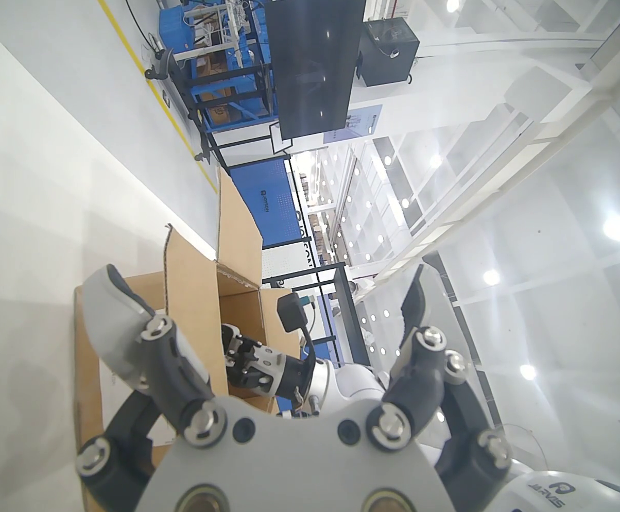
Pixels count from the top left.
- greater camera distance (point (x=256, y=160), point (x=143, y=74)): point (x=256, y=160)
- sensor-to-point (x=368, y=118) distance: 3.5 m
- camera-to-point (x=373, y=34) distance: 2.8 m
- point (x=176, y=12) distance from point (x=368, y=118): 2.5 m
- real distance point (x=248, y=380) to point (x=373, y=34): 3.9 m
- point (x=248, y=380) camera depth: 0.3 m
